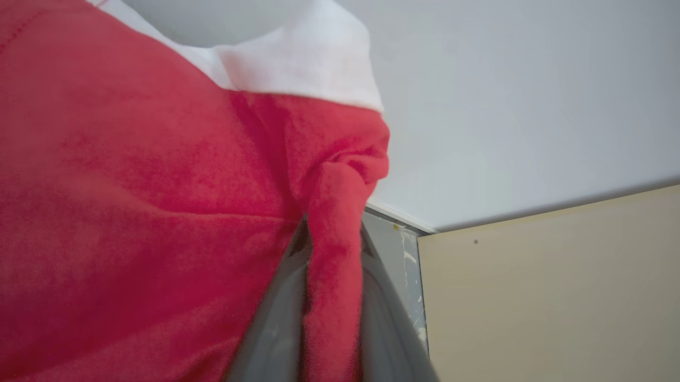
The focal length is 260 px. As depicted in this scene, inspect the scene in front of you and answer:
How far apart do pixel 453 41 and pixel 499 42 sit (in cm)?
5.9

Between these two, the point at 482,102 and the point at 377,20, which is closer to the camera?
the point at 377,20

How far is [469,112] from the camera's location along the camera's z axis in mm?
415

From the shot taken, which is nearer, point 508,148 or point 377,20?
point 377,20

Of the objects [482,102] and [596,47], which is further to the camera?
[482,102]

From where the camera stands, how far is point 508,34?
307 millimetres

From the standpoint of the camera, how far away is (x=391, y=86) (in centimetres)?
37.3

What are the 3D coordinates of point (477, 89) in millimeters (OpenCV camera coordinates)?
(201, -179, 379)

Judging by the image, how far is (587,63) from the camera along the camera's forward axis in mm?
319

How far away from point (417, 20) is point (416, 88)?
93 millimetres

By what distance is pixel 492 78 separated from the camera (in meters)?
0.361

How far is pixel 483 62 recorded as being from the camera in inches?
13.41

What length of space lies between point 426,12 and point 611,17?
0.212m

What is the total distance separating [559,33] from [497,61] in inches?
2.78

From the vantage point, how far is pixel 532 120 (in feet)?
1.314

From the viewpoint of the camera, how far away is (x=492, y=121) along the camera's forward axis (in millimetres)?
426

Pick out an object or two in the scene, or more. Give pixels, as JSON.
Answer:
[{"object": "beige panel", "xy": [558, 296]}, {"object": "red garment", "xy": [133, 186]}]

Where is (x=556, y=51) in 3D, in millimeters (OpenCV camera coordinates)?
(278, -206, 322)
